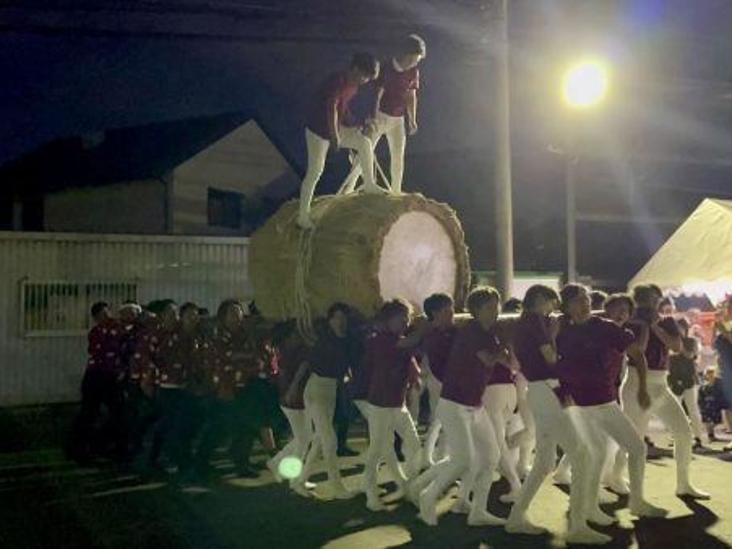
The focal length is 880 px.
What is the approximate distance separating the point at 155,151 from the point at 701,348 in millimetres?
17242

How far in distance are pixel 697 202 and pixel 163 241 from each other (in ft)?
48.4

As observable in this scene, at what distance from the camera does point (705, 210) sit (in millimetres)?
13037

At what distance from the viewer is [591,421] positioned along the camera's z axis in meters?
6.01

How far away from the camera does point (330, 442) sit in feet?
23.8

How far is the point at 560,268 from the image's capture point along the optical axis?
22505 millimetres

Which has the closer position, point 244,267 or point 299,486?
point 299,486

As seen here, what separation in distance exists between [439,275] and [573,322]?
5.30ft

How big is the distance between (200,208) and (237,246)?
1034cm

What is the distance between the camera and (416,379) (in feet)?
25.2

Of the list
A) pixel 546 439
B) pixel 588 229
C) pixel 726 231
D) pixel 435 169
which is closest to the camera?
pixel 546 439

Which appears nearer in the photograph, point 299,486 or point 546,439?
point 546,439

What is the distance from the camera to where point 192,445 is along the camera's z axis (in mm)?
8818

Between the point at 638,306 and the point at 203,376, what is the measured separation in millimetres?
4050

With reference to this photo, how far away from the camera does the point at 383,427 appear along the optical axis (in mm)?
6806

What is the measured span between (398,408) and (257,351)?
2.16 meters

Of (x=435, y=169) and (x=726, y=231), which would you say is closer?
(x=726, y=231)

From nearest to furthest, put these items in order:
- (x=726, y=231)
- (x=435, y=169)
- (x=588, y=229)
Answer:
(x=726, y=231)
(x=588, y=229)
(x=435, y=169)

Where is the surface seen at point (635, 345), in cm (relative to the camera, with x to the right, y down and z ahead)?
(207, 54, 665)

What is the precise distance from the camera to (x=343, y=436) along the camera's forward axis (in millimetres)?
9922

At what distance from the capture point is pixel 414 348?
268 inches

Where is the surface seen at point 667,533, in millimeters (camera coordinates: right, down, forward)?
(2105, 1806, 6016)

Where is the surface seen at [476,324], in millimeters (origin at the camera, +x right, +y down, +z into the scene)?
(796, 357, 6282)
